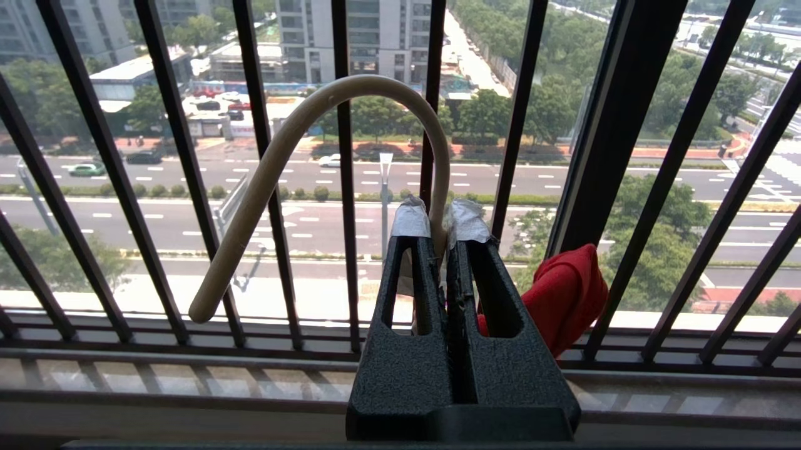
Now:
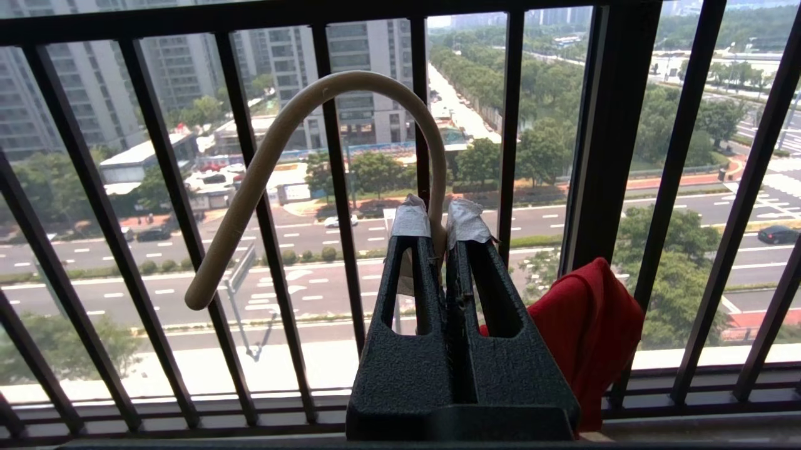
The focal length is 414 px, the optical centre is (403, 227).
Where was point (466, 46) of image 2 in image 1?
out of view
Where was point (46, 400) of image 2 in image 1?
[39, 307]
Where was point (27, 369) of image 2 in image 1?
[20, 278]
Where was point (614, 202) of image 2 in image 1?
[616, 172]
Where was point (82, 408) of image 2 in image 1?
[75, 317]
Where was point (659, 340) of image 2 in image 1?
[633, 306]
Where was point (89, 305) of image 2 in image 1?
[80, 223]
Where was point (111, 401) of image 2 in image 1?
[103, 313]
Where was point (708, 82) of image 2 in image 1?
[728, 53]
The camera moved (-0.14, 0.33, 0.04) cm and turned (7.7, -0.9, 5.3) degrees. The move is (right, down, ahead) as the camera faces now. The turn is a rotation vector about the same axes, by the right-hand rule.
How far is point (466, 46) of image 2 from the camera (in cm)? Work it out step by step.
Match in image 1: out of view, so can't triangulate
Estimated depth ≈ 47.8 cm
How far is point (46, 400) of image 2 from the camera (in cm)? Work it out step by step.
Match in image 1: (39, 307)
Lens distortion: small
Without the rotation = (39, 307) rotated by (-7.7, 0.9, -5.3) degrees = (47, 400)
Disparity in x = 47 − 46 = 1 px, too small to triangulate
Estimated depth ≈ 72.8 cm
